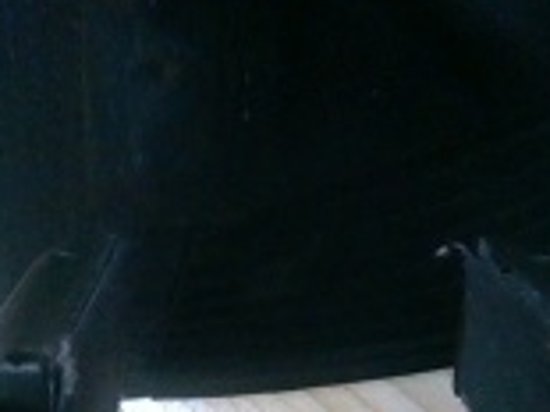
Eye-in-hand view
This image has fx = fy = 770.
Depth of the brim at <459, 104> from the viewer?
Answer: It's roughly 19.2 cm from the lens.
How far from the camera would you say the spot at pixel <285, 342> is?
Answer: 18.8 cm from the camera.
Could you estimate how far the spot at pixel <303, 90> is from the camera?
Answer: Roughly 18.8 cm from the viewpoint.
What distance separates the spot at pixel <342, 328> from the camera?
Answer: I'd estimate 18.8 cm.
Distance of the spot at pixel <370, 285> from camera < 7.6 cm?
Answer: no
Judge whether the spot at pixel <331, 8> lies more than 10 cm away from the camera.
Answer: yes
